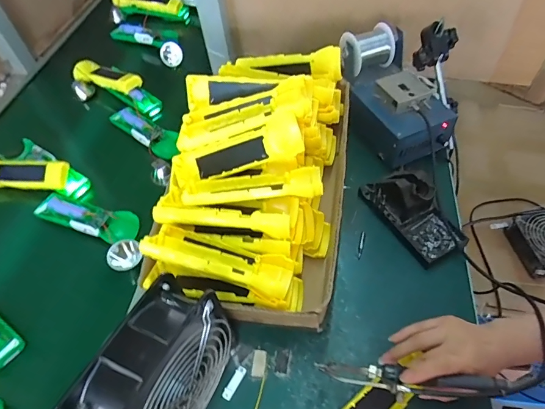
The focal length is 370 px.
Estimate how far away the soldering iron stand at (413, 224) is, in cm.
52.3
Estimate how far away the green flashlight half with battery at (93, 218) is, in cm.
54.5
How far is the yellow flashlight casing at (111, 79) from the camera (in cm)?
71.8
